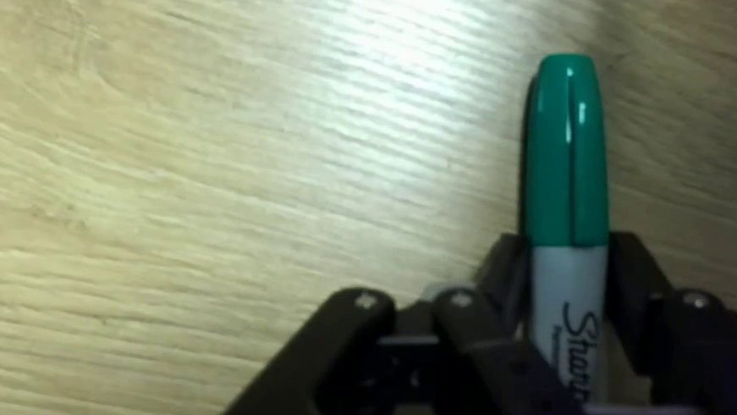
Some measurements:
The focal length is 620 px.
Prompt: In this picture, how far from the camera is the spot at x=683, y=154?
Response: 17.5cm.

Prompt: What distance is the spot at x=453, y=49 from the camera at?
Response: 17.8cm.

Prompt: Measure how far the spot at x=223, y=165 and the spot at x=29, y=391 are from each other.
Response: 7.9cm.

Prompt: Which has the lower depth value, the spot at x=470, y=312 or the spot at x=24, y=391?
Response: The spot at x=470, y=312.

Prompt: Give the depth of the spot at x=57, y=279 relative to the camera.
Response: 17.8cm.

